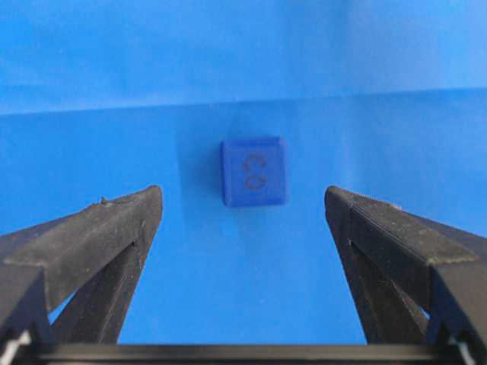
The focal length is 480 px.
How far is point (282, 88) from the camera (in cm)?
32.2
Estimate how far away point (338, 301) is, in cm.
33.5
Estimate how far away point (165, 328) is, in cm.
33.3
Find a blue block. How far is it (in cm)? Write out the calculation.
Pixel: (254, 174)
Opposite edges: (251, 139), (256, 205)
Span in pixels = √((256 − 251)² + (205 − 139)²) = 66 px
Real span ≈ 3.9 cm
Depth = focal length × real span ÷ span in pixels = 480 × 3.9 ÷ 66 = 28.4 cm
